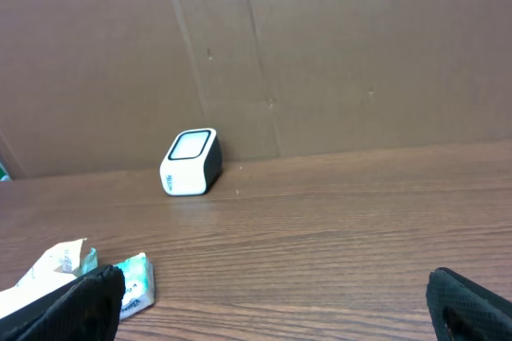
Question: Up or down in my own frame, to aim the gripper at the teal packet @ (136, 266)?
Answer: down

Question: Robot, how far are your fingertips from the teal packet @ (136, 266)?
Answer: 0.326 meters

